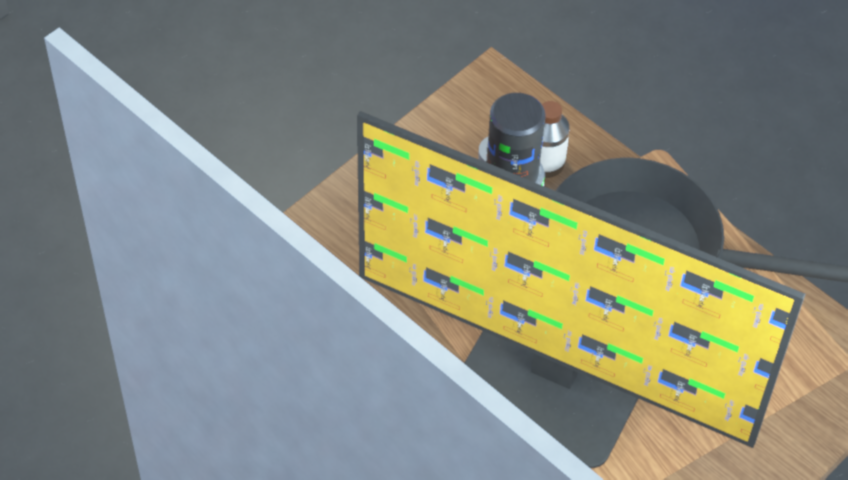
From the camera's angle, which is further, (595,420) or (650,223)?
(650,223)

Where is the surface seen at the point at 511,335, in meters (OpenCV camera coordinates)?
(0.109, 0.119, 2.389)

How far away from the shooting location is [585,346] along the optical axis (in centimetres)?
232.8

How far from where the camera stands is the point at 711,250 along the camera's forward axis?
2549mm

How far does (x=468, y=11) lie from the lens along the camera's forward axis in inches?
143.15

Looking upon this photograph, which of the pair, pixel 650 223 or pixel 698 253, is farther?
pixel 650 223

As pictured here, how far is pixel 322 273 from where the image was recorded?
72.31 inches

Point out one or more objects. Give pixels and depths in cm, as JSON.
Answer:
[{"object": "monitor", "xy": [569, 296], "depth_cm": 226.0}]

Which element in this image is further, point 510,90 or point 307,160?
point 307,160

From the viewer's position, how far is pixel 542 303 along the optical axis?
2300mm

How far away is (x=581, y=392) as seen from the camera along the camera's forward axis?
2.440 metres

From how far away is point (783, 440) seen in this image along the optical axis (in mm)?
2418

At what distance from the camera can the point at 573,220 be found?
214.0 centimetres

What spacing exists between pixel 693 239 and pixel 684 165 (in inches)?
34.15

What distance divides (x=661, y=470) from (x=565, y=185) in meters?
0.425

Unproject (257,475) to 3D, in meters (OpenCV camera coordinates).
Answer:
(-0.207, 0.292, 2.378)

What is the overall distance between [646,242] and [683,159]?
1365 mm

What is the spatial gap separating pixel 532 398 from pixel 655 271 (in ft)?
1.176
